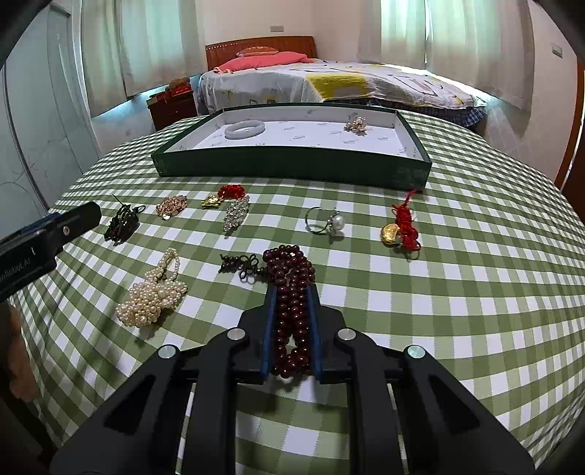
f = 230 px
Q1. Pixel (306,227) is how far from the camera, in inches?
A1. 6.9in.

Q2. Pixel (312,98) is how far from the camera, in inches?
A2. 21.1in.

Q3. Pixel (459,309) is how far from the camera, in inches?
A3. 4.4in.

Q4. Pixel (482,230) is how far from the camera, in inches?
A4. 6.2in.

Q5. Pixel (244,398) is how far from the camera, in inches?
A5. 3.5in.

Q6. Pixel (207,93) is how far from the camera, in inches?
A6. 64.3in.

